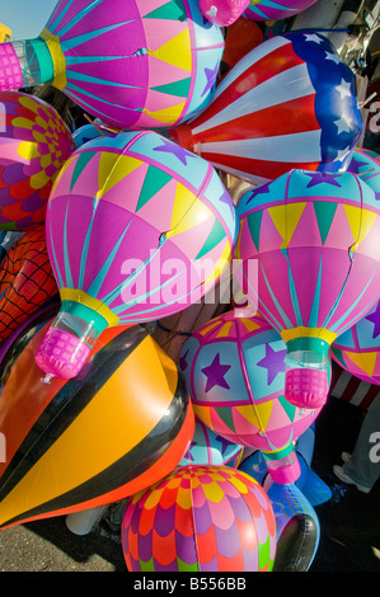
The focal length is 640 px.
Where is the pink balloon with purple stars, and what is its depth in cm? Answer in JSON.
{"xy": [244, 386], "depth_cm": 152.6}
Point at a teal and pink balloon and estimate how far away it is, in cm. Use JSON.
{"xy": [130, 240], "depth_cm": 124.6}
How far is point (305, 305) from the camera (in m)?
1.315
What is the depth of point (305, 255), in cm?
129.2
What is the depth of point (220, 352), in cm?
157.3
